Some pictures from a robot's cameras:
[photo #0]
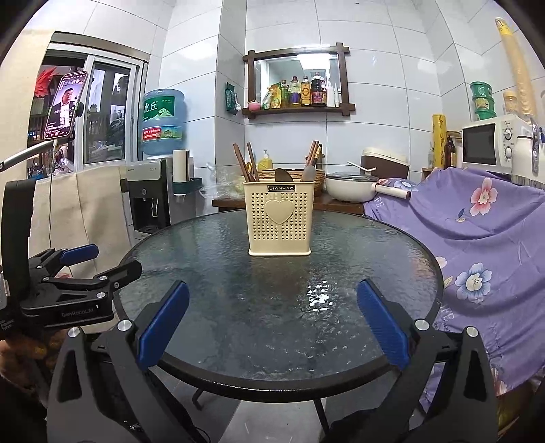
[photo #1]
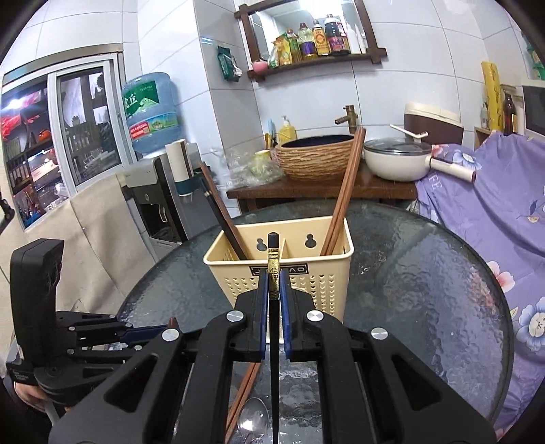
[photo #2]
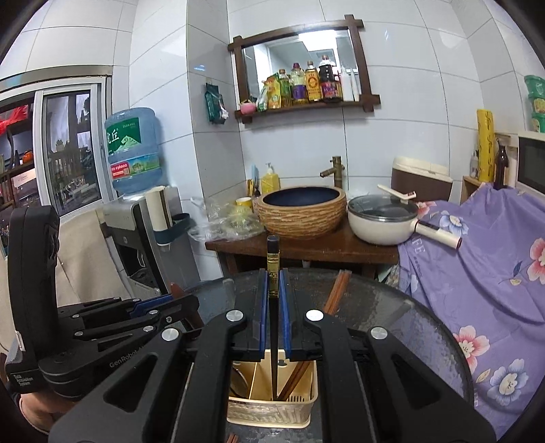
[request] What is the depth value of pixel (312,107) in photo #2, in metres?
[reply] Its depth is about 0.901 metres.
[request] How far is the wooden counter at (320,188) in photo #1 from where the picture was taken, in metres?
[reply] I'd say 0.749 metres.
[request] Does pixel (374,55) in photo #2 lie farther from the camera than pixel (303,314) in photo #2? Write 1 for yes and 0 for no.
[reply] 1
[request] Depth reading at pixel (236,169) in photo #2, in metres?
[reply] 1.154 metres, roughly.
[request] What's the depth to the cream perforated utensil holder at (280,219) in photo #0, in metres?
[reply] 0.423 metres or so.
